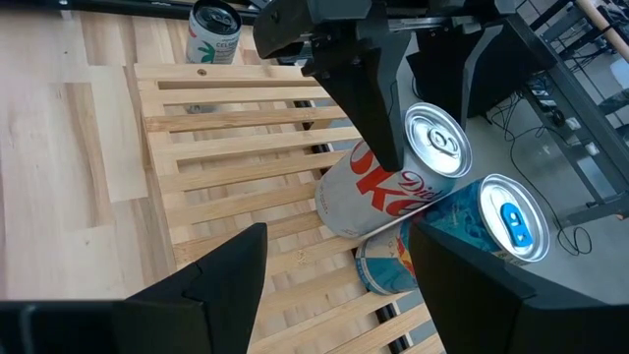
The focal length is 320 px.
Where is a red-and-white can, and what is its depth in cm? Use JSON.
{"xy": [366, 196], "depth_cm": 22.2}
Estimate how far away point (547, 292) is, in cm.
6.0
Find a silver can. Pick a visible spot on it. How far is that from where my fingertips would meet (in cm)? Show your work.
Where the fingertips would meet: pixel (343, 233), depth ≈ 10.9 cm
Silver can: pixel (214, 18), depth ≈ 36.0 cm
Forward = object depth − fingertip depth = 36.0 − 10.9 = 25.1 cm
Right of the fingertips ≈ -12.1 cm
Down from the fingertips ≈ -20.1 cm
Total distance = √(forward² + right² + down²) = √(25.1² + (-12.1)² + (-20.1)²) = 34.4 cm
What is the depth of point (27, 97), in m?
0.38
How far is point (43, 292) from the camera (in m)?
0.31
